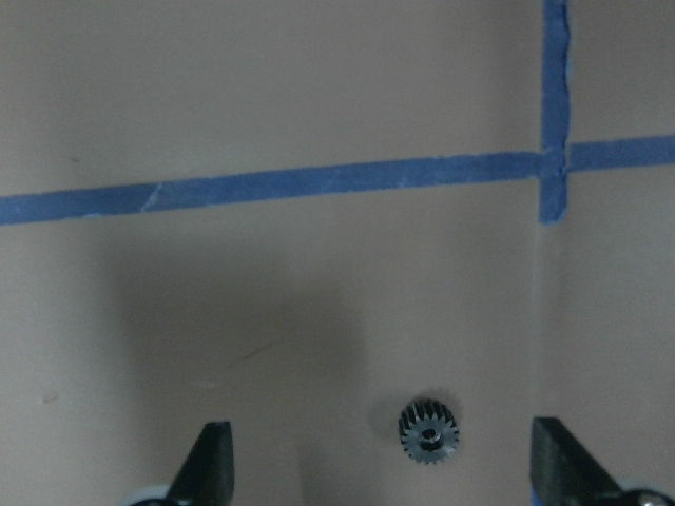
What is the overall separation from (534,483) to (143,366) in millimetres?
140

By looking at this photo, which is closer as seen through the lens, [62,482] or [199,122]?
[199,122]

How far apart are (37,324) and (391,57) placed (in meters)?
0.159

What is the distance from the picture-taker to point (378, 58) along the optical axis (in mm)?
161

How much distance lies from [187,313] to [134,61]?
88 mm

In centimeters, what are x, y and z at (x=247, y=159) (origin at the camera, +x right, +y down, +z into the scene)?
(-3.2, -3.3, 16.8)

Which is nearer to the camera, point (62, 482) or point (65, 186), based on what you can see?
point (65, 186)

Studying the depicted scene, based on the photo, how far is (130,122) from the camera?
0.165 metres

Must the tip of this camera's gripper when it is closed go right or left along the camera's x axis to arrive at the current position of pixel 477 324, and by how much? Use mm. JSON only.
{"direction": "right", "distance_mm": 38}

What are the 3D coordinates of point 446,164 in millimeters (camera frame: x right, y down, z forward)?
(37, -31, 169)

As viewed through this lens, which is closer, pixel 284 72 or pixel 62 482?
pixel 284 72

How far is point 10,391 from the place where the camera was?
18.7cm

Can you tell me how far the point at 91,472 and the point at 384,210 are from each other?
0.156m

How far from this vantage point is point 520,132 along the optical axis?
167 mm

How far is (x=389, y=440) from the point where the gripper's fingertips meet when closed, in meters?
0.036

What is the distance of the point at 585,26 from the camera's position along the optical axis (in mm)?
159

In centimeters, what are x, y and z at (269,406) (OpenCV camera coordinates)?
(-2.7, 5.8, 18.9)

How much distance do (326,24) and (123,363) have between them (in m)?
0.141

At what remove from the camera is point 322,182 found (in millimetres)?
170

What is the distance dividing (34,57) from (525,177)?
0.558 feet

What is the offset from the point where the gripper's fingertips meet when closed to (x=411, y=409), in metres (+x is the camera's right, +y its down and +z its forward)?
(0.015, 0.002, 0.027)

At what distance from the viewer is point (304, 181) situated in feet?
0.557

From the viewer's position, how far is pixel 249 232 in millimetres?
174

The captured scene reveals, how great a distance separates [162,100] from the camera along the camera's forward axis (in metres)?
0.164

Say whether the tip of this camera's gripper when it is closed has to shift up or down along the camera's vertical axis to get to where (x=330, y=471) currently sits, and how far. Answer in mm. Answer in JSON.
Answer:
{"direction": "down", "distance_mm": 29}
